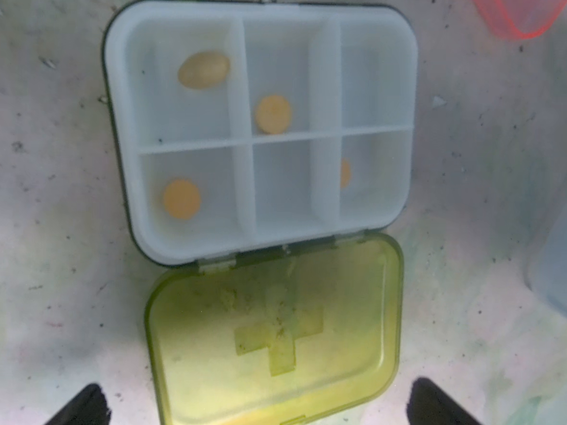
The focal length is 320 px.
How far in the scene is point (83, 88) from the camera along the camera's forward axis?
0.09 m

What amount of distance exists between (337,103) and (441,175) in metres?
0.07

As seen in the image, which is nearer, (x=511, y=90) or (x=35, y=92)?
(x=35, y=92)

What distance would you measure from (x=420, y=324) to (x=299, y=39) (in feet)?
0.43

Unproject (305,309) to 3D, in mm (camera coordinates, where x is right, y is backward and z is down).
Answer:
(8, -133, 37)

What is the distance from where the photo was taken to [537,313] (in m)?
0.20

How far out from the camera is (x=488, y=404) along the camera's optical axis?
0.20m

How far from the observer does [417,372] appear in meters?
0.17

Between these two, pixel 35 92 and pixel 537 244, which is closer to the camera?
pixel 35 92

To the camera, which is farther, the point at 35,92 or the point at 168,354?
the point at 168,354

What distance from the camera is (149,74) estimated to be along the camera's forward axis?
9.2 centimetres

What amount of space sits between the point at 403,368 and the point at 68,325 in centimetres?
14.7

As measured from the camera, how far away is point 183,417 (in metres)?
0.12

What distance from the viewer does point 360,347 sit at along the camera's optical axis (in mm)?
150

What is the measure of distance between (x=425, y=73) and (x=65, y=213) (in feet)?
0.44

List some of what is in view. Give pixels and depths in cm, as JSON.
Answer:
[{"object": "pillbox", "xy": [263, 126], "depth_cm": 10.1}]

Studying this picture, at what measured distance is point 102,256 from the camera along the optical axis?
0.321ft

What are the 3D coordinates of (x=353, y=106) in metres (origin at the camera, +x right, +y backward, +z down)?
(0.023, -0.110, -0.033)
